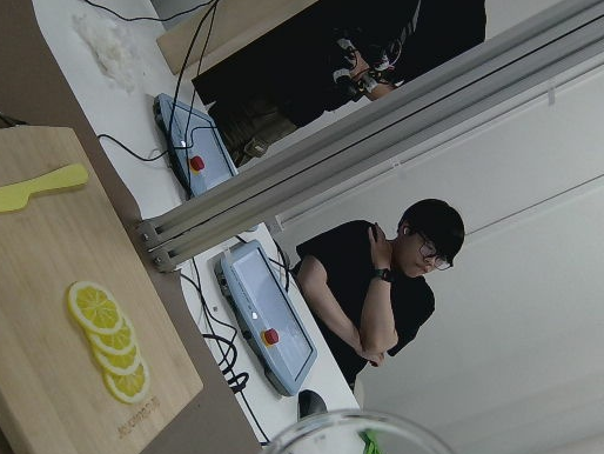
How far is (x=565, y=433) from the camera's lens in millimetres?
2286

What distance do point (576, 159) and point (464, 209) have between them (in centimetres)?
49.8

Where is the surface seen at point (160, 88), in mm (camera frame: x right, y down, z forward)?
(-302, -294, 1169)

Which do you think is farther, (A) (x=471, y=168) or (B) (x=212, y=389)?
(A) (x=471, y=168)

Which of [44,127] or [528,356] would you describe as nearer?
[44,127]

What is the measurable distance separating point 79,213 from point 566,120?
2.22 metres

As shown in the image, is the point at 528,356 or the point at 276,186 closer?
the point at 276,186

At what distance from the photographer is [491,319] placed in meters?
2.51

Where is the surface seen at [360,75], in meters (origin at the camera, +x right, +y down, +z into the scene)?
(0.140, -0.364, 1.320)

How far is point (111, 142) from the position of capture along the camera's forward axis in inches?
35.46

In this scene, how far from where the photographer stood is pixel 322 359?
1.31 m

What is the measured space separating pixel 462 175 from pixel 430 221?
0.83 meters

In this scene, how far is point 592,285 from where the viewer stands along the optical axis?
2.38 m

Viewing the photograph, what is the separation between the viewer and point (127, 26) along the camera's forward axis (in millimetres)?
1154

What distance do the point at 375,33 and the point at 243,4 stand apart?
0.985 feet

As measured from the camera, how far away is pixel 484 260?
2.46 meters

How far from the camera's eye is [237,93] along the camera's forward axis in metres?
1.59

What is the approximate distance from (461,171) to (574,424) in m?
1.19

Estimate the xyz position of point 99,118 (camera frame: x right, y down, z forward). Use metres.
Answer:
(-0.335, -0.180, 0.906)

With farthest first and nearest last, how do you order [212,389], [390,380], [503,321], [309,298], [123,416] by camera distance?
[390,380] → [503,321] → [309,298] → [212,389] → [123,416]

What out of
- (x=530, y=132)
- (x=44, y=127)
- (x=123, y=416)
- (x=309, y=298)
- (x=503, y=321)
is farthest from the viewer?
(x=503, y=321)

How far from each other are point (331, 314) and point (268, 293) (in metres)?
0.53

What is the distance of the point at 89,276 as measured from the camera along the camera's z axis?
1.729 feet
